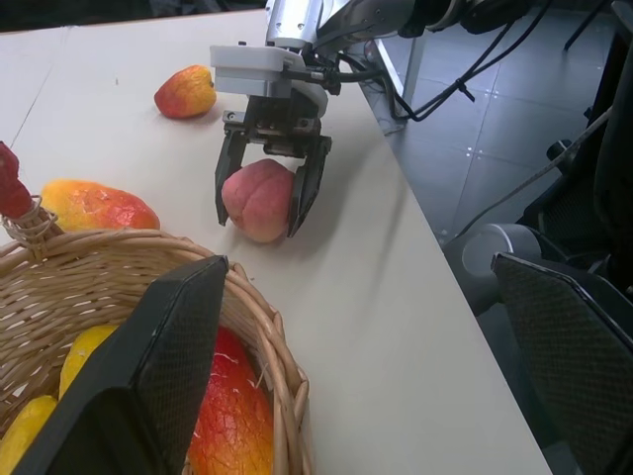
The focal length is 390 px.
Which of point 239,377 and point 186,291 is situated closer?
point 186,291

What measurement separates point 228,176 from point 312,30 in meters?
0.124

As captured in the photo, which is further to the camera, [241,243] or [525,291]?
[241,243]

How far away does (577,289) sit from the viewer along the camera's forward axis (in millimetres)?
71

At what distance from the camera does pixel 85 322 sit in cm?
24.1

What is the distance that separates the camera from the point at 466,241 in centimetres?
47.9

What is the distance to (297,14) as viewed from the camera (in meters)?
0.268

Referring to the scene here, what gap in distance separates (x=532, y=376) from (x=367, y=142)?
34.8 cm

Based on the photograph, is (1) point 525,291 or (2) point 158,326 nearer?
(2) point 158,326

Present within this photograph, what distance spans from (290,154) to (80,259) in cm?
16.9

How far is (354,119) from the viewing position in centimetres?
43.3

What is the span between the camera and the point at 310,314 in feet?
0.924

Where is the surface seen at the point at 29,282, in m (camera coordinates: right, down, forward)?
(-0.155, 0.023, 0.209)

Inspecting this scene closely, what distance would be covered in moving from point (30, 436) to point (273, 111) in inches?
9.52

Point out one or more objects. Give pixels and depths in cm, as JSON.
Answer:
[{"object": "red-and-yellow fruit", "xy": [232, 417], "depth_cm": 18.9}]

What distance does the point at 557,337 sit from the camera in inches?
2.96

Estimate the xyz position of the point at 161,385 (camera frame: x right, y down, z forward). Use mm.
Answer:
(-25, 23, 62)

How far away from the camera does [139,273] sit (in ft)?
0.741
